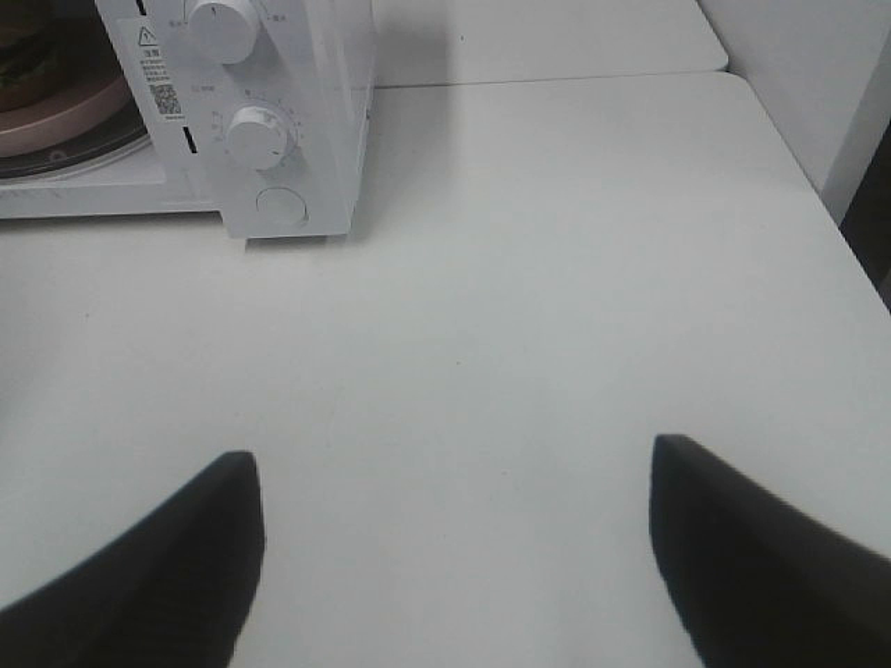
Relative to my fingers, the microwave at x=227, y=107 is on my left.
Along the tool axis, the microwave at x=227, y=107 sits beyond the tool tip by 14 in.
